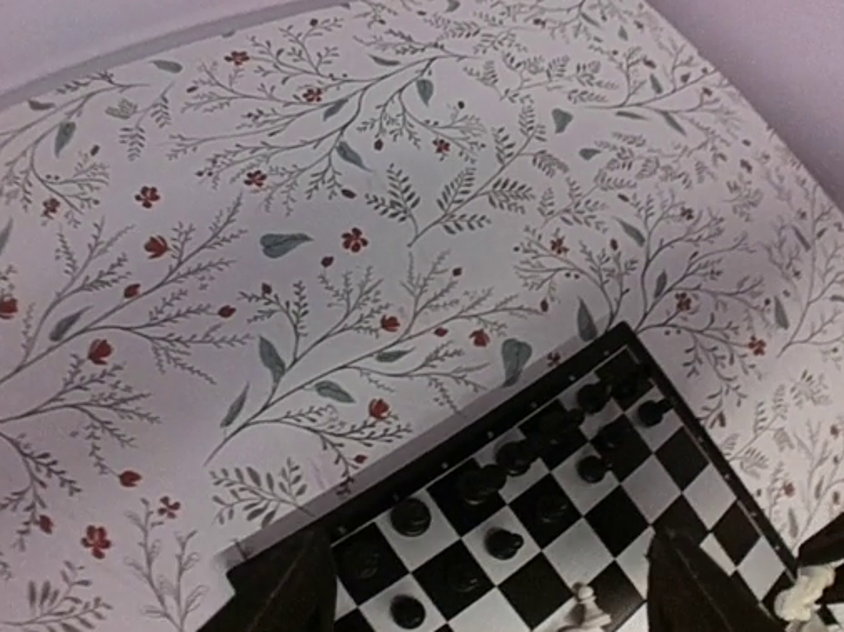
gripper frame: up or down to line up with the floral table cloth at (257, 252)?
Down.
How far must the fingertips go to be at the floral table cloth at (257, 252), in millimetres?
280 mm.
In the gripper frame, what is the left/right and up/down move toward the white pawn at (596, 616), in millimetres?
Right by 55 mm, then down by 181 mm.
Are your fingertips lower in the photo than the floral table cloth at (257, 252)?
Yes.
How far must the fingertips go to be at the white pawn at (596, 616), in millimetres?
211 mm.
